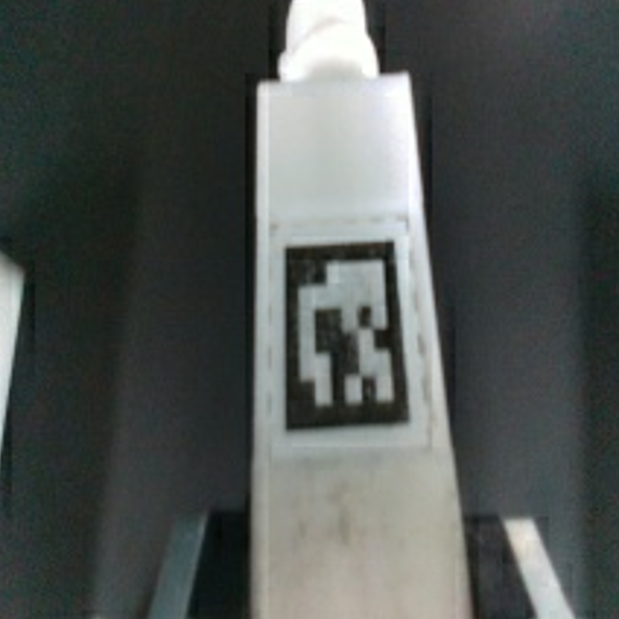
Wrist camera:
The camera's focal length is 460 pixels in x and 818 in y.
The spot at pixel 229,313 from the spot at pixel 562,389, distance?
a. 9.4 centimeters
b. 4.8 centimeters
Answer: a
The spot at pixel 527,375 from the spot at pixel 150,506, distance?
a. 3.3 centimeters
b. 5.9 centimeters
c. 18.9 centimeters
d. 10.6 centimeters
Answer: d
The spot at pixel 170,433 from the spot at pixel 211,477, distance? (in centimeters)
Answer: 1.3 centimeters
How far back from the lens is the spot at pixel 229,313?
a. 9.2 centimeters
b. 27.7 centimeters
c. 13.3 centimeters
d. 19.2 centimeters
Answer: c
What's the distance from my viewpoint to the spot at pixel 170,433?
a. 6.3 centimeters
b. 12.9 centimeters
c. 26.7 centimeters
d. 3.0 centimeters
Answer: b
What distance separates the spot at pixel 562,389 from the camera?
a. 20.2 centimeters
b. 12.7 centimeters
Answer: b
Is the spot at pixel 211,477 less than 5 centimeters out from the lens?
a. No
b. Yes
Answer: a
